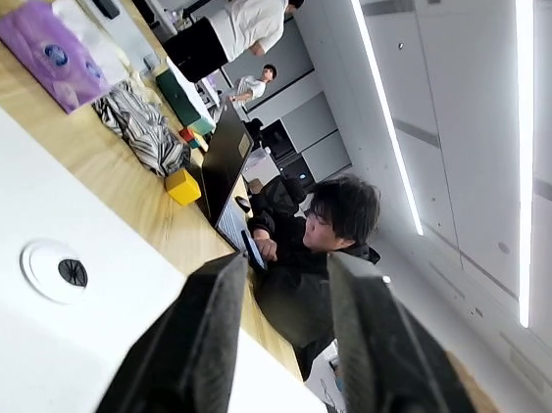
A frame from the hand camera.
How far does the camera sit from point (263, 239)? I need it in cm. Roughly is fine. 91
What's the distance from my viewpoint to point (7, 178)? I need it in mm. 255
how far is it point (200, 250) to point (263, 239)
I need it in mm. 344
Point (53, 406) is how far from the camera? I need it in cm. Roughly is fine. 18
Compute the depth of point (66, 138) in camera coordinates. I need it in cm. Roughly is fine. 40
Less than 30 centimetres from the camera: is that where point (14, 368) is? yes
